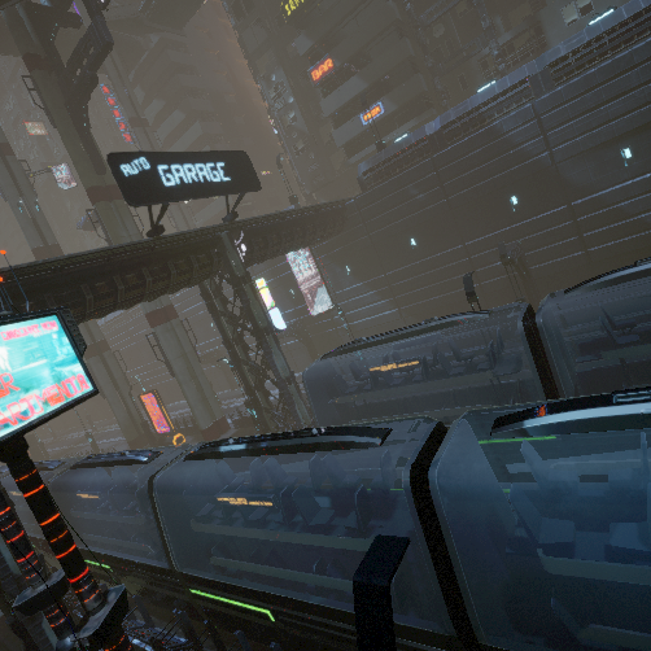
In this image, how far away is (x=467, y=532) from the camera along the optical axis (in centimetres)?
684

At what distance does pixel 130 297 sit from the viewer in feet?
54.2

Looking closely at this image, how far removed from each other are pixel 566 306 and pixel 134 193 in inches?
988

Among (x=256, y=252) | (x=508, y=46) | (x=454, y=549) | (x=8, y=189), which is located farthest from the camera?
(x=508, y=46)

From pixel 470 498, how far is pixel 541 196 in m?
23.4

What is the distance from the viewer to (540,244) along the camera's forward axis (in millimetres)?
26196

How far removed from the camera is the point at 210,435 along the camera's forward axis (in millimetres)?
28671

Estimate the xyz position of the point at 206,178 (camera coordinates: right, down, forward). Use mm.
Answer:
(-5189, -6356, 17630)

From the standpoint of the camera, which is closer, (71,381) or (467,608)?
(71,381)

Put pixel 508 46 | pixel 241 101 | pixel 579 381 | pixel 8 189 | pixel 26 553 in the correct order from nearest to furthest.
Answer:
1. pixel 26 553
2. pixel 579 381
3. pixel 8 189
4. pixel 508 46
5. pixel 241 101

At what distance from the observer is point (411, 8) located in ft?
113

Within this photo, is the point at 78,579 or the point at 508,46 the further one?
the point at 508,46

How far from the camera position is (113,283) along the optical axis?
15.5 meters

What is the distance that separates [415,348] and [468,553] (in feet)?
83.4

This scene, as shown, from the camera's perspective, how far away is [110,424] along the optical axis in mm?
56053

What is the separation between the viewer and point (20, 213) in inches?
1260

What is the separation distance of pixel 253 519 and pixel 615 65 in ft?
87.6

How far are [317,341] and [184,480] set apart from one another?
2549cm

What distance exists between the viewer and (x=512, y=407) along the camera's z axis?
12.7m

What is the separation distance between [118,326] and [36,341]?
2101 inches

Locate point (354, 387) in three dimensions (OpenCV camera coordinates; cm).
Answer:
(103, 234, 1579)

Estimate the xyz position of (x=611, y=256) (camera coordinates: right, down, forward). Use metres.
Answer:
(15.82, -3.85, 24.72)
